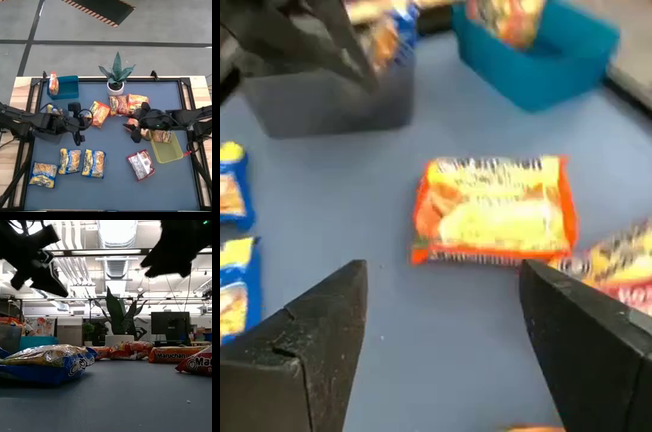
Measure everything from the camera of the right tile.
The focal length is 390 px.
As far as I can tell, the point at <418, 318> is 30cm from the camera.
In camera coordinates, the grey bin near <334, 102> has a depth of 41cm.
Going straight from the point at <225, 135> to the point at <448, 125> covers 26cm.
In this image, the depth of the point at <225, 135> is roughly 45cm.
Between the point at <331, 347> and the point at <432, 35>, the one that lies farther from the camera is the point at <432, 35>.
Relative to the camera, the point at <366, 223> sits at a depth of 36cm.
Of the point at <321, 355> and the point at <448, 125>, the one in front from the camera's view is the point at <321, 355>.
